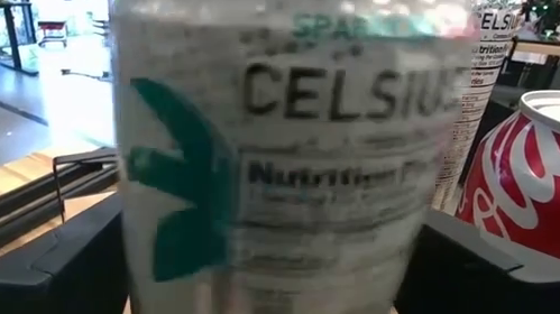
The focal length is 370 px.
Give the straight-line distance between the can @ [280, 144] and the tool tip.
About 5.8 cm
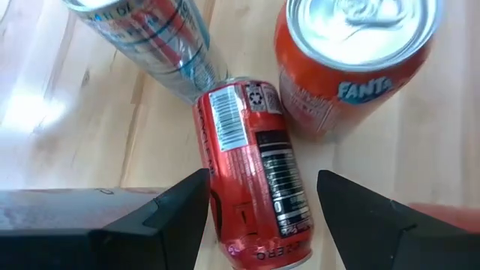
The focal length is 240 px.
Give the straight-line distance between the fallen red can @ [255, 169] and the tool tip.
About 3.3 cm
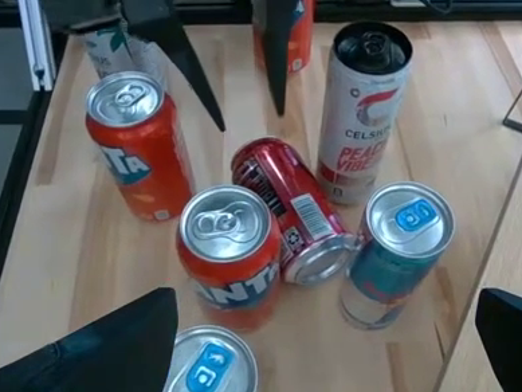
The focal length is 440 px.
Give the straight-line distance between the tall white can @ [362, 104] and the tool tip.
About 22.4 cm
